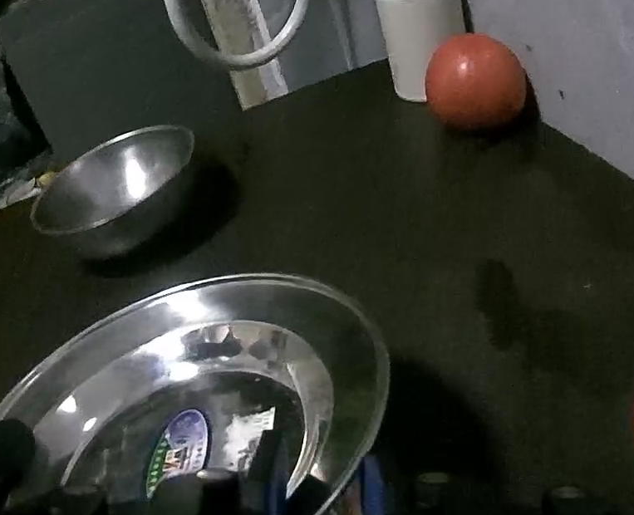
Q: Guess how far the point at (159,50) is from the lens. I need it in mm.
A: about 1062 millimetres
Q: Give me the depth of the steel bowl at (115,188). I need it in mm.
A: about 438 millimetres
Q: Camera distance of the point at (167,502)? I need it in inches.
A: about 3.4 inches
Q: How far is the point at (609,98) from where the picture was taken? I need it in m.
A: about 0.331 metres
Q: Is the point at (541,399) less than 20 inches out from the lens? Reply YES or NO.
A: YES
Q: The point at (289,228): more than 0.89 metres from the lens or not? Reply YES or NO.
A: NO
